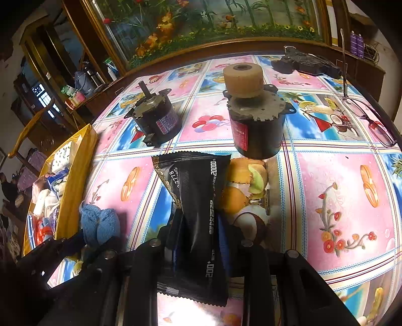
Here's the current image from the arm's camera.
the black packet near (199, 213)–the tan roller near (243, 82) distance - 103 mm.
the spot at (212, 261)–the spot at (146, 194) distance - 119 mm.
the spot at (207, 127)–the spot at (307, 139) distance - 138 mm.
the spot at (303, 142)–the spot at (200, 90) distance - 236 mm.
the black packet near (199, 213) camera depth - 103 mm.
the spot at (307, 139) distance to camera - 151 mm.
